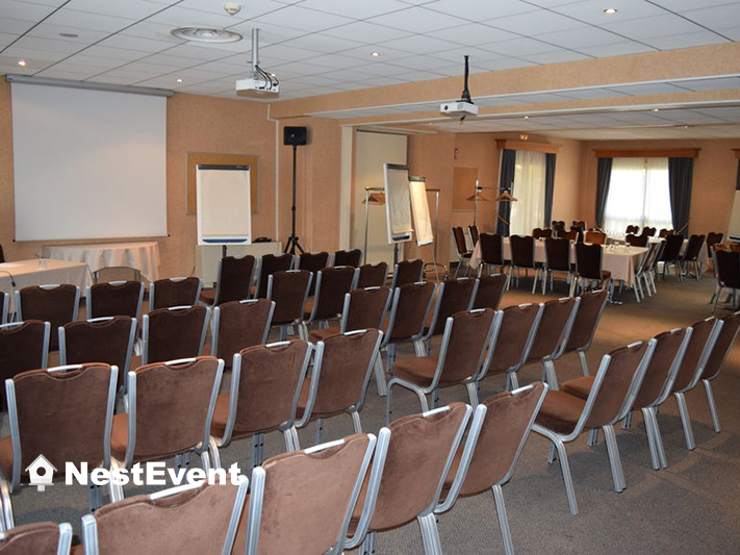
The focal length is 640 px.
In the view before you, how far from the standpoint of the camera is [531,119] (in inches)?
423

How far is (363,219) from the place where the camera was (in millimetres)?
12329

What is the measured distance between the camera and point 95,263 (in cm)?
914

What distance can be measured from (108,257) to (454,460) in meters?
7.53

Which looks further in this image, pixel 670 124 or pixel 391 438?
pixel 670 124

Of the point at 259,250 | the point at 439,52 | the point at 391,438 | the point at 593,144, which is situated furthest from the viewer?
the point at 593,144

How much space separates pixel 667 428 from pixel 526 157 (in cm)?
1263

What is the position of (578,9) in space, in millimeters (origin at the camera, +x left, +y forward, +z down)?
(-1531, 4692, -1967)

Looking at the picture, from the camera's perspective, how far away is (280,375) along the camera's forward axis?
132 inches

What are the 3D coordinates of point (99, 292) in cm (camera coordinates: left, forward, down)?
(211, 501, 11)

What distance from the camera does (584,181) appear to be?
18.6 m

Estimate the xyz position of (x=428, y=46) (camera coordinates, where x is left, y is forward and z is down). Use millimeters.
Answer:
(-561, 6141, -2220)

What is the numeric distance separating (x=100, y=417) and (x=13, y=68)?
6.97 m

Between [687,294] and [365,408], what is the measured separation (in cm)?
875

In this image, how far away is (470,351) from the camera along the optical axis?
432 cm

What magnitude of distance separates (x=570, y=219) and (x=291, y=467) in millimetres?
17724

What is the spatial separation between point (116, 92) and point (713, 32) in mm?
7910

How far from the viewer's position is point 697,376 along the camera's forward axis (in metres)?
4.46

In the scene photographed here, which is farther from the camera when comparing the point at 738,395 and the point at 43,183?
the point at 43,183

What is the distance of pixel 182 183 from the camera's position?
34.7 ft

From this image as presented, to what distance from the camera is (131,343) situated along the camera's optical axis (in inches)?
156

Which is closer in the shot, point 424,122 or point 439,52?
point 439,52

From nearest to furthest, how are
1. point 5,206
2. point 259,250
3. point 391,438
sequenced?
1. point 391,438
2. point 5,206
3. point 259,250
